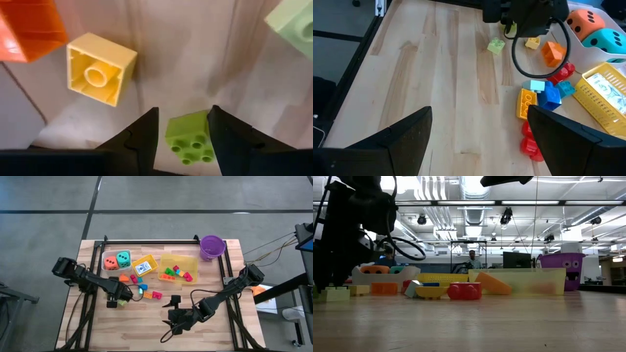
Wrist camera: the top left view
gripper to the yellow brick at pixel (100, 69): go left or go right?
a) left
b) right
a)
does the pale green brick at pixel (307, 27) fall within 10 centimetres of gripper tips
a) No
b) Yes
b)
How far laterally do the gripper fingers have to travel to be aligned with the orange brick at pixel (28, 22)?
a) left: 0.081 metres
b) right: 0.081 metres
a)
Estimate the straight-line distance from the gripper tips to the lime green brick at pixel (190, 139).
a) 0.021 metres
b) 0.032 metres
a)
